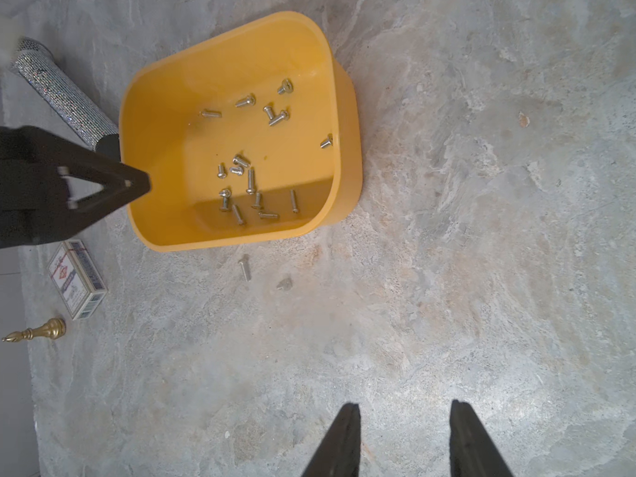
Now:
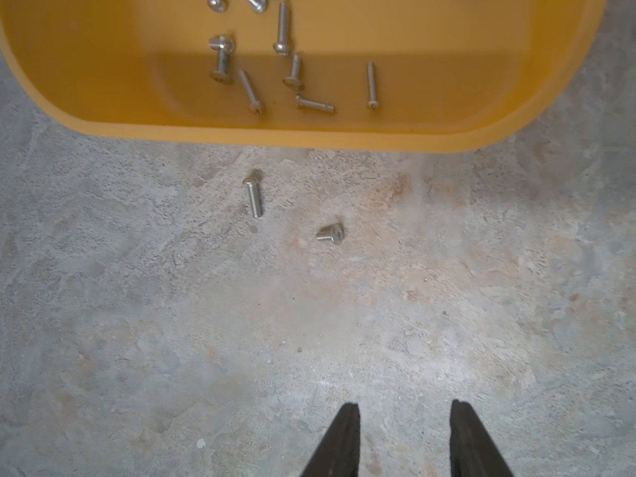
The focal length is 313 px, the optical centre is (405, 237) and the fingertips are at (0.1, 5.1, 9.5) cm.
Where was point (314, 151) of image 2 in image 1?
[272, 240]
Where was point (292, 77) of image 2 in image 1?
[256, 204]
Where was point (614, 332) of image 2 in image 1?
[447, 324]
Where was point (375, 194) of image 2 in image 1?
[304, 258]
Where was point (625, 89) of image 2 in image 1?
[418, 180]
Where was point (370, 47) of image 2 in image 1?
[291, 182]
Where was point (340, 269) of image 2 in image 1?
[292, 305]
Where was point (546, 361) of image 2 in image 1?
[413, 349]
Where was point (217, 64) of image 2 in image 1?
[223, 203]
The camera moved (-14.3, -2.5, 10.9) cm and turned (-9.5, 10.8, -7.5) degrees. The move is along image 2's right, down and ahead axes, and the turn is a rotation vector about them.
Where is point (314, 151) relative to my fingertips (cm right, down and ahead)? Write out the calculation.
Same point in image 1: (272, 240)
Lens distortion: small
Corrected for the turn = (272, 240) rotated by (9.5, -10.8, 7.5) degrees = (197, 161)
Shift in x = 197 − 314 = -117 px
Pixels from centre = 197 − 405 = -208 px
Depth = (focal length × move right − pixels from centre × move ahead) / shift = (313 × (-14.3) − (-208) × 10.9) / (-117) = (-4475.9 − (-2267.2)) / (-117) = -2208.7 / (-117) = 18.9 cm
Right of the camera ≈ -5.5 cm
Down from the camera ≈ -4.9 cm
Offset = (right, down, depth) − fingertips = (-5.5, -4.9, 18.9) − (0.1, 5.1, 9.5) = (-5.6, -10.0, 9.4) cm
Between the fingers? no
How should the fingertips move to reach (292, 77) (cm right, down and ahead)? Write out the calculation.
Same point in image 1: (256, 204)
Lens distortion: small
Corrected for the turn = (256, 204) rotated by (9.5, -10.8, 7.5) degrees = (178, 116)
Shift in x = 178 − 292 = -114 px
Pixels from centre = 178 − 405 = -227 px
Depth = (focal length × move right − pixels from centre × move ahead) / shift = (313 × (-14.3) − (-227) × 10.9) / (-114) = (-4475.9 − (-2474.3)) / (-114) = -2001.6 / (-114) = 17.6 cm
Right of the camera ≈ -6.4 cm
Down from the camera ≈ -8.5 cm
Offset = (right, down, depth) − fingertips = (-6.4, -8.5, 17.6) − (0.1, 5.1, 9.5) = (-6.5, -13.6, 8.1) cm
Between the fingers? no
